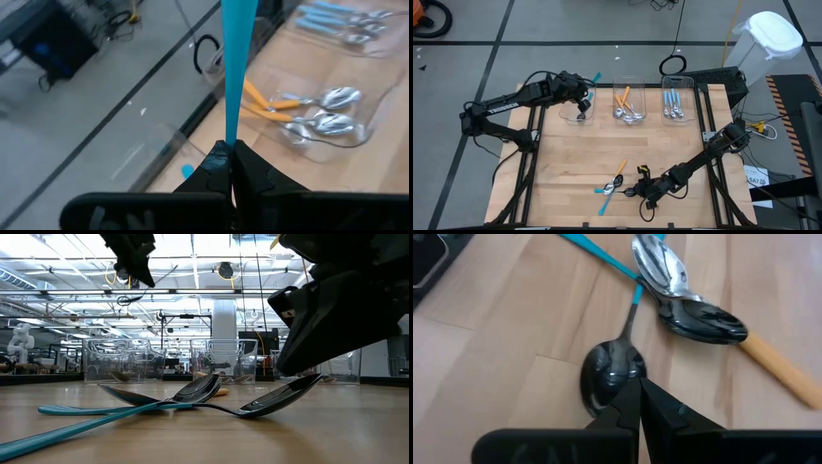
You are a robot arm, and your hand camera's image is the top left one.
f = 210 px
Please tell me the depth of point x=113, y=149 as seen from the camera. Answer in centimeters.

About 152.3 centimeters from the camera.

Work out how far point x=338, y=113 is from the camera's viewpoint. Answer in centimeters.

36.1 centimeters.

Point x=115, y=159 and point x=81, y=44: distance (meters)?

About 1.327 meters apart.

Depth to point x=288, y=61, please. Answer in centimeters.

Roughly 44.5 centimeters.

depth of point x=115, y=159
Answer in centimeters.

Roughly 147.6 centimeters from the viewpoint.

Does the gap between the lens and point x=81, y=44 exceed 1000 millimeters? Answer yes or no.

Yes.

